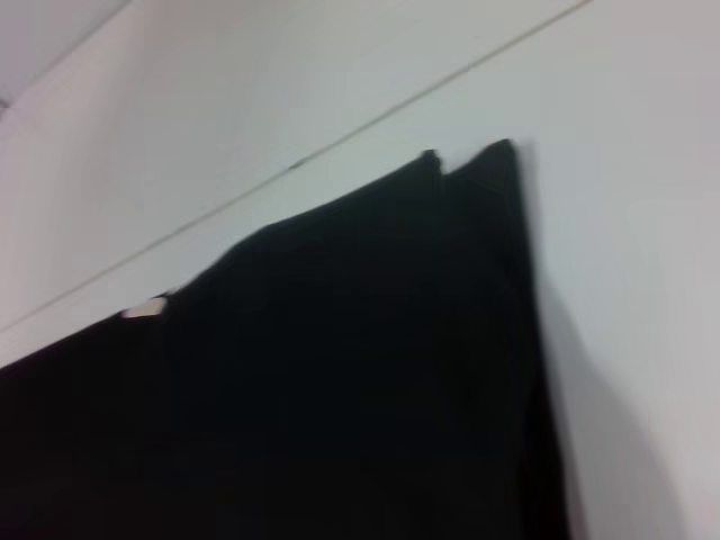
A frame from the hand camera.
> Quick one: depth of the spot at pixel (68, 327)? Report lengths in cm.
52.3 centimetres
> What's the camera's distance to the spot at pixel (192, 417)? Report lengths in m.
0.340 metres
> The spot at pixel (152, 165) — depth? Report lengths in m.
0.601 metres
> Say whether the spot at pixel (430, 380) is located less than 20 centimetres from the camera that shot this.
No
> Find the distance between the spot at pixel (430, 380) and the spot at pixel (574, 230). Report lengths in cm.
8.6 centimetres
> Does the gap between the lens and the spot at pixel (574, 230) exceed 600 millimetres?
No
